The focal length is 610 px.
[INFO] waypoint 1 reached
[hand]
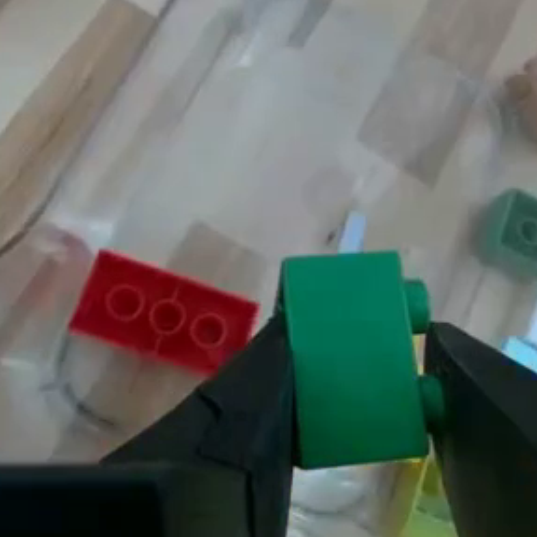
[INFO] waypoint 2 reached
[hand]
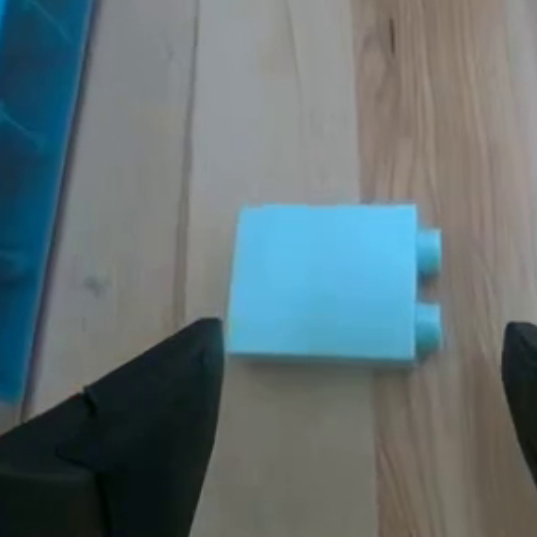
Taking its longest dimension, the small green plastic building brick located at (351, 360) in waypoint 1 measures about 3.1 centimetres.
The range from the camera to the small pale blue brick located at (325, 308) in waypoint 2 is 12.4 centimetres.
